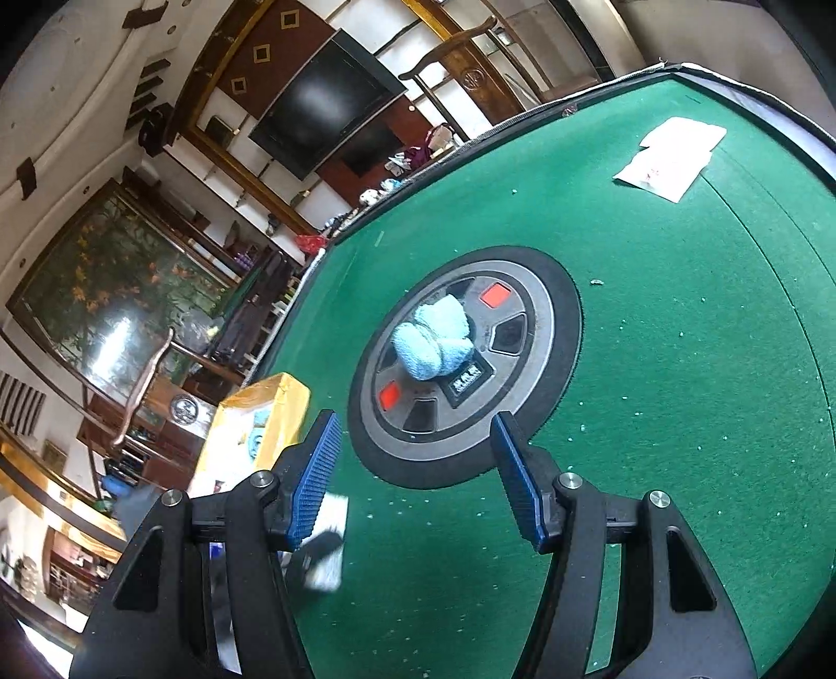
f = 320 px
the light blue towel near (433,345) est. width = 5.3 cm
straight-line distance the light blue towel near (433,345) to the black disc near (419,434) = 6.5 cm
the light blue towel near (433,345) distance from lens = 21.7 cm
